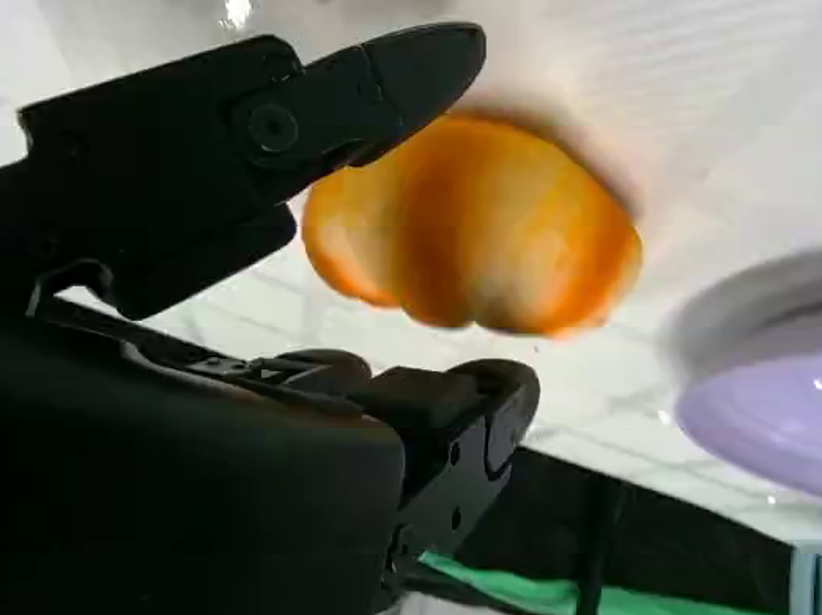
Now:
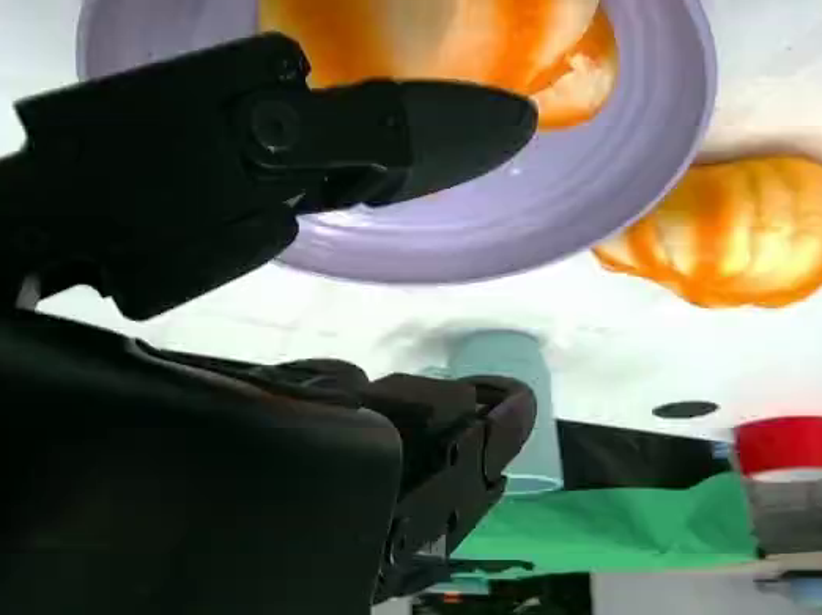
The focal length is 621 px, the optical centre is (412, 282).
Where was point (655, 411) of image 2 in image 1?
out of view
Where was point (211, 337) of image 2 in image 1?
[579, 450]
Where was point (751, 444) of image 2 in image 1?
out of view
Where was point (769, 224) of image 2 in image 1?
out of view
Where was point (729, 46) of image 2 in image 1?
out of view
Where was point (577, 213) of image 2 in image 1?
out of view
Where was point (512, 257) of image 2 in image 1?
out of view
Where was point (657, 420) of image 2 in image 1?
out of view
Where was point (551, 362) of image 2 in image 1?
out of view
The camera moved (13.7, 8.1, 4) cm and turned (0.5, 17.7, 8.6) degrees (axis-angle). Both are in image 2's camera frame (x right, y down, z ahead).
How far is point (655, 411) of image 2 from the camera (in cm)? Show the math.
Match in image 1: out of view, so can't triangulate
Depth by eye ≈ 56.5 cm
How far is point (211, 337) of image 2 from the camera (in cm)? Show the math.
Match in image 1: (579, 450)
Lens distortion: small
With the camera's turn undone = (579, 450) rotated by (-0.5, -17.7, -8.6) degrees = (407, 437)
Disparity in x = 407 − 211 = 196 px
Pixels from centre = 407 − 412 = -5 px
Depth = (focal length × move right − pixels from centre × move ahead) ÷ disparity = (621 × 13.7 − (-5) × 4) ÷ 196 = (8507.7 − (-20)) ÷ 196 = 8527.7 ÷ 196 = 43.5 cm
